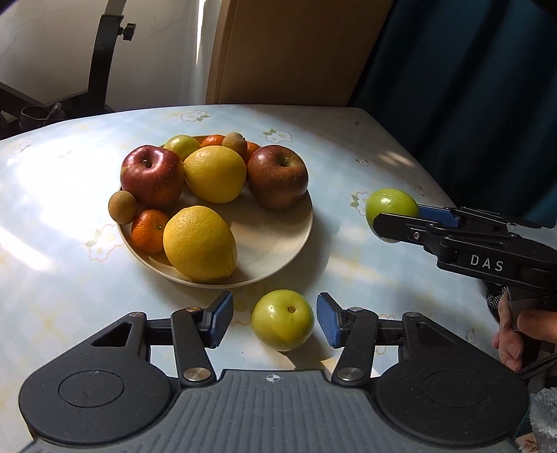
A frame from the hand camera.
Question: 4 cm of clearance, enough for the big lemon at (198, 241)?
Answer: No.

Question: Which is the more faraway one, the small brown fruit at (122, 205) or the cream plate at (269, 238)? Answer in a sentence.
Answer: Comparing how far the small brown fruit at (122, 205) and the cream plate at (269, 238) are from the camera, the farther is the cream plate.

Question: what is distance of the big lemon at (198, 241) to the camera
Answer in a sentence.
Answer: The estimated depth of the big lemon at (198, 241) from the camera is 0.183 m.

